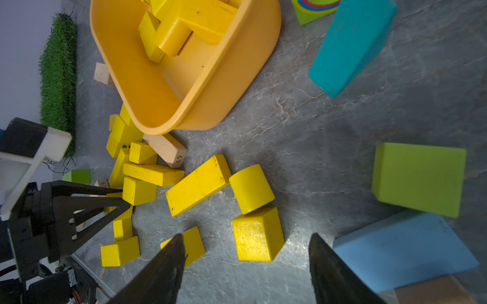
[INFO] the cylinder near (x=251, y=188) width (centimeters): 2.9
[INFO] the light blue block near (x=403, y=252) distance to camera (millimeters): 97
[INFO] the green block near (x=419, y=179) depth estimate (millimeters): 85
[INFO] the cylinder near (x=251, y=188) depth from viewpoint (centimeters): 13.6
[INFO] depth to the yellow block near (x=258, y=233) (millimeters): 127
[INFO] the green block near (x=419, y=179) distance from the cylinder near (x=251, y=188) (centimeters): 9.7
